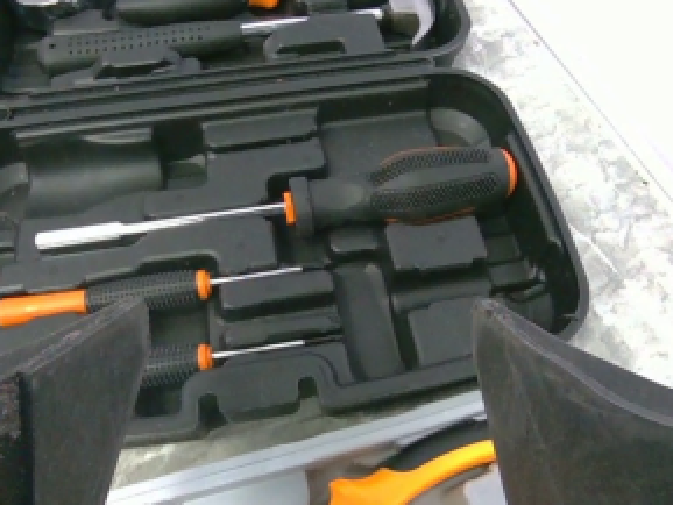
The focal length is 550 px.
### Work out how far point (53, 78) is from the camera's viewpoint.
around 26.9 centimetres

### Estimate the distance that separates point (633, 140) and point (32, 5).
around 32.5 centimetres

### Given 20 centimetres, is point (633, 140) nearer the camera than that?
no

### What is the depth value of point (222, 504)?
around 17.9 centimetres

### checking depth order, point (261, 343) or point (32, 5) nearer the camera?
point (261, 343)

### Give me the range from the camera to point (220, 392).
around 18.0 centimetres

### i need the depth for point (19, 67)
around 28.4 centimetres

